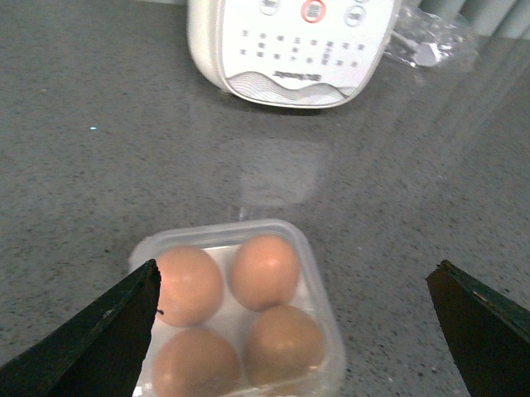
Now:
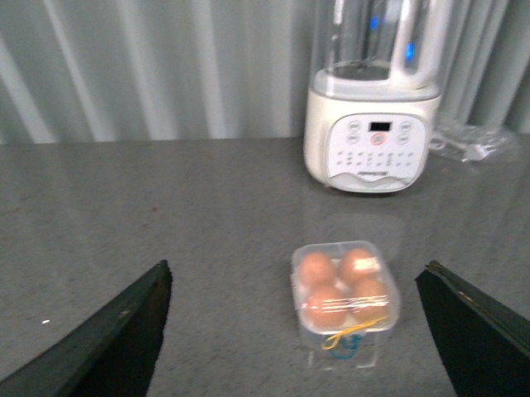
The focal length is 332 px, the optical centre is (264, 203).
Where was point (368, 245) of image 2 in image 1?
[286, 230]
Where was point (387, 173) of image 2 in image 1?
[320, 77]
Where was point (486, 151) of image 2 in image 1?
[440, 54]
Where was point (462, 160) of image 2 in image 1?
[411, 64]
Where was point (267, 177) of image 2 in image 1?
[126, 69]
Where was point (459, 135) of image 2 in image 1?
[409, 27]
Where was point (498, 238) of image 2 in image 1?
[457, 186]
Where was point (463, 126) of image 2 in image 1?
[414, 15]
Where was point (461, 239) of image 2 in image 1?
[413, 187]
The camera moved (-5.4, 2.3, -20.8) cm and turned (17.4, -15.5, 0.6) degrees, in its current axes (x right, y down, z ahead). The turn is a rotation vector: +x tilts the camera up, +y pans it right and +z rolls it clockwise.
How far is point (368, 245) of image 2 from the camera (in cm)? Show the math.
Same point in image 1: (286, 230)
Lens distortion: small
With the camera's turn undone = (286, 230) rotated by (-17.4, 15.5, -0.6) degrees = (387, 342)
Shift in y = 342 − 245 = 97 px
Pixels from centre = 342 − 203 = 139 px
Depth = (focal length × move down − pixels from centre × move ahead) / shift = (332 × 2.3 − 139 × (-20.8)) / 97 = (763.6 − (-2891.2)) / 97 = 3654.8 / 97 = 37.7 cm
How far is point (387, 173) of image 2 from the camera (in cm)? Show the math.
Same point in image 1: (320, 77)
Lens distortion: small
With the camera's turn undone = (320, 77) rotated by (-17.4, 15.5, -0.6) degrees = (412, 177)
Shift in x = 412 − 387 = 25 px
Pixels from centre = 412 − 264 = 148 px
Depth = (focal length × move right − pixels from centre × move ahead) / shift = (332 × (-5.4) − 148 × (-20.8)) / 25 = (-1792.8 − (-3078.4)) / 25 = 1285.6 / 25 = 51.4 cm
